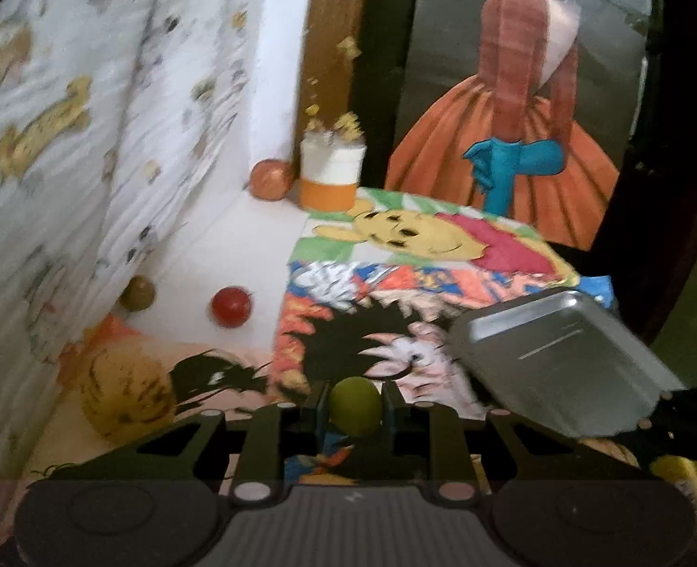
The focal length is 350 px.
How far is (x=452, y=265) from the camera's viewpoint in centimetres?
36.4

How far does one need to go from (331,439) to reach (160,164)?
222 mm

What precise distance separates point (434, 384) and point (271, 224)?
0.276 m

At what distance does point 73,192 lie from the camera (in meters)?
0.133

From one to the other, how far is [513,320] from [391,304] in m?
0.112

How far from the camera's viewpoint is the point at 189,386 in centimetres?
19.4

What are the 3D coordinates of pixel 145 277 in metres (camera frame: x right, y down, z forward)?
(-0.160, -0.007, 0.242)

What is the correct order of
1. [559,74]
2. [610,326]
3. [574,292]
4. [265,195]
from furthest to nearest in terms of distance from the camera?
[559,74] → [265,195] → [574,292] → [610,326]

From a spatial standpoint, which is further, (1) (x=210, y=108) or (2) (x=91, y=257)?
(1) (x=210, y=108)

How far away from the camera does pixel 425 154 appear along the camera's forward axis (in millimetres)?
709

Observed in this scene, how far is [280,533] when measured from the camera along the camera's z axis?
0.046 m

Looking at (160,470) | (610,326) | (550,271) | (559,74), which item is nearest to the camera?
(160,470)

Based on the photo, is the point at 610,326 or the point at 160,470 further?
the point at 610,326

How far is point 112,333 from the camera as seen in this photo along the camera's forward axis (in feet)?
0.648

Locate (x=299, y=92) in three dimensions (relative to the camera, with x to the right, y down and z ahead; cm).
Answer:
(-7.4, -28.6, 46.4)

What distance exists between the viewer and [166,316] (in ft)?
0.799

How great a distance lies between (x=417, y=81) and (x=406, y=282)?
1.708 ft

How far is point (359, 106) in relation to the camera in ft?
2.180

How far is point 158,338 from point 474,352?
0.235 metres

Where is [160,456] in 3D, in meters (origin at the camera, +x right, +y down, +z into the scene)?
(-0.045, 0.040, 0.066)

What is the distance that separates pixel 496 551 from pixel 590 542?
0.017 meters

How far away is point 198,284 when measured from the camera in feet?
0.936

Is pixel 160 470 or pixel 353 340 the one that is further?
pixel 353 340
